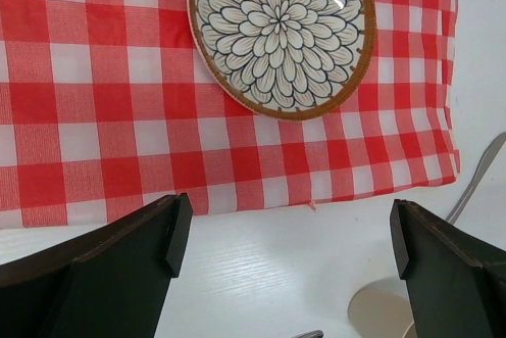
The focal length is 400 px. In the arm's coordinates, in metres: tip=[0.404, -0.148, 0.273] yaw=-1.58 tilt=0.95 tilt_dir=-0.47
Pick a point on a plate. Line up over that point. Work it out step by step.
Plate: at (281, 13)
Spot straight below the gripper: (155, 164)
Offset right in the picture ≈ 0.126 m
Offset up in the picture ≈ 0.150 m
Picture right, in the arm's axes = (cos(yaw), sin(yaw)) = (cos(-1.58), sin(-1.58)) = (-0.009, -1.000)
Picture up, in the arm's axes = (-sin(yaw), cos(yaw)) = (1.000, -0.009)
Move = offset right × picture right + offset up × picture up = 0.126 × (-0.009, -1.000) + 0.150 × (1.000, -0.009) = (0.149, -0.127) m
Goal = tip + move = (0.404, -0.148) + (0.149, -0.127) = (0.553, -0.275) m
Length of the move = √(0.149² + (-0.127)²) = 0.196 m
Already lined up (within 0.02 m)? 0.196 ≥ 0.02, so no
